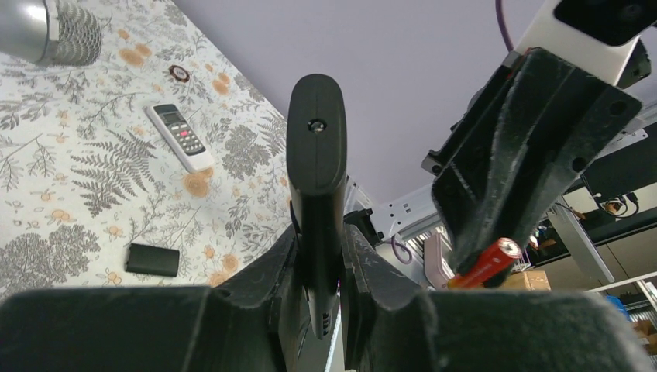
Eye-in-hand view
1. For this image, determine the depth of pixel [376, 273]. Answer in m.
0.087m
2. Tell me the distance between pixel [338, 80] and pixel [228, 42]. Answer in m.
0.288m
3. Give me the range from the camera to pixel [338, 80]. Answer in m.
0.809m
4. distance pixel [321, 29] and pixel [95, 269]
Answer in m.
0.638m
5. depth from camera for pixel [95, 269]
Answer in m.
0.389m
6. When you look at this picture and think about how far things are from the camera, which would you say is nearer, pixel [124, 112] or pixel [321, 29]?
pixel [124, 112]
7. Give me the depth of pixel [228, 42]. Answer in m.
0.816m
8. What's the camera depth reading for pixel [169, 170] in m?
0.532m
